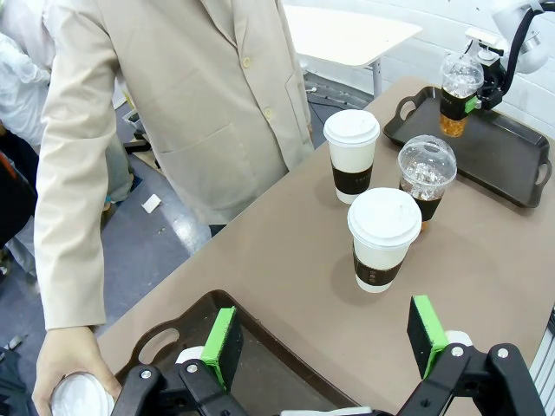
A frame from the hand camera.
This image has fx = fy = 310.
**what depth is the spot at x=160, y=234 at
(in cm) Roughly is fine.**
~179 centimetres

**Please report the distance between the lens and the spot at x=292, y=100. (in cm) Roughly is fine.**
~62 centimetres

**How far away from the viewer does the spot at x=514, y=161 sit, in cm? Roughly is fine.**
~58 centimetres

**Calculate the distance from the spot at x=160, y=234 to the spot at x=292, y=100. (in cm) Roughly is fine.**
~142 centimetres

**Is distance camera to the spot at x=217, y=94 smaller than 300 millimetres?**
no

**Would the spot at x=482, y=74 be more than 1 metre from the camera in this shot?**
no

